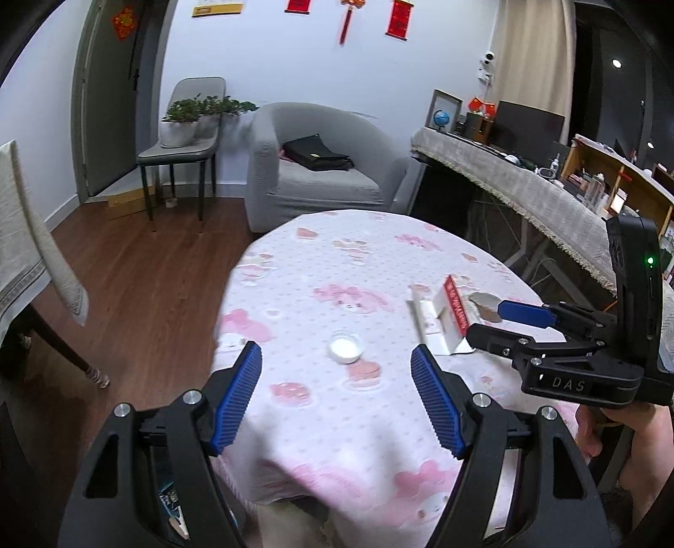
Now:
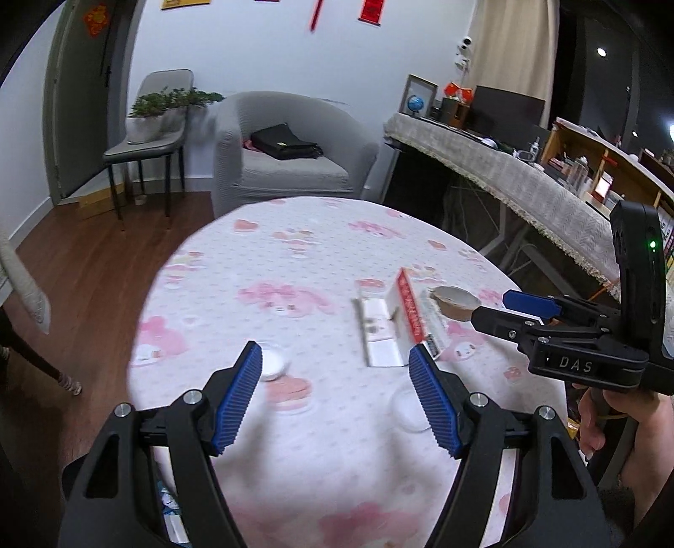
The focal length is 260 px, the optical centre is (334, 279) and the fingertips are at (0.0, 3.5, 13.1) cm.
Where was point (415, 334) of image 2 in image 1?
[461, 328]
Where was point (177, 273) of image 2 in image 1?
[252, 272]
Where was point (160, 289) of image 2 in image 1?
[238, 286]
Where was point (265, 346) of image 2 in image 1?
[342, 335]
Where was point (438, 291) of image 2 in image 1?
[474, 296]
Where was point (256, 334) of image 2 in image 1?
[333, 326]
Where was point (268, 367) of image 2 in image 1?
[346, 353]
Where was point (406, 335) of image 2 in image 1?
[452, 329]
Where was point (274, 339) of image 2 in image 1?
[349, 330]
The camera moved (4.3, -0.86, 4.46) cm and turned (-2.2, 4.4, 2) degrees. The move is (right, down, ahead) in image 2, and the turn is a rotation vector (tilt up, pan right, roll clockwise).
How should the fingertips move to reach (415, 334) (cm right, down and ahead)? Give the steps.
In image 1: (461, 328)
Lens distortion: too large to triangulate
Depth by eye ~ 18.8 cm
Right of the camera ~ 6.1 cm
Down from the camera ~ 4.2 cm
From the fingertips = (right, down, depth) - fingertips = (6.1, 4.2, 18.8) - (0.0, 3.5, 13.1) = (6.1, 0.7, 5.7) cm
Is that point where the fingertips would close? no
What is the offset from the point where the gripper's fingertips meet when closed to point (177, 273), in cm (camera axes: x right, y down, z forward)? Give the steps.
In image 1: (252, 272)
Lens distortion: too large to triangulate
Depth by eye ~ 21.9 cm
Right of the camera ~ -15.3 cm
Down from the camera ~ -0.6 cm
From the fingertips = (right, down, depth) - fingertips = (-15.3, -0.6, 21.9) - (0.0, 3.5, 13.1) = (-15.3, -4.1, 8.8) cm
Is that point where the fingertips would close? no
